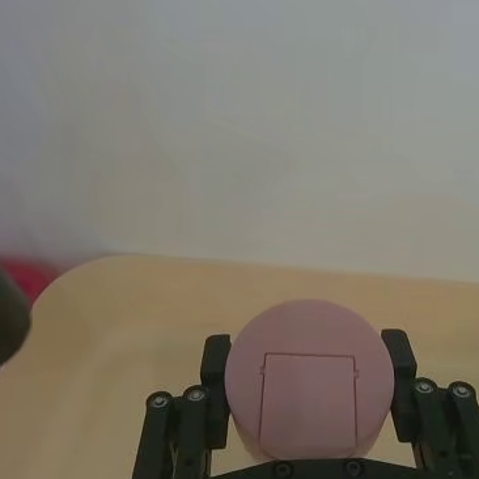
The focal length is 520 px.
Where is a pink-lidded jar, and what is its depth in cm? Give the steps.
Pixel: (304, 394)
Endpoints: (225, 379), (393, 379)
Size in pixels = 393 - 225 = 168 px
True size ~ 4.9 cm
Distance = focal length * true size / size in pixels = 520 * 4.9 / 168 = 15.2 cm
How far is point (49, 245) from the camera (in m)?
0.372
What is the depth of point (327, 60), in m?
0.260
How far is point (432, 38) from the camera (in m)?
0.248
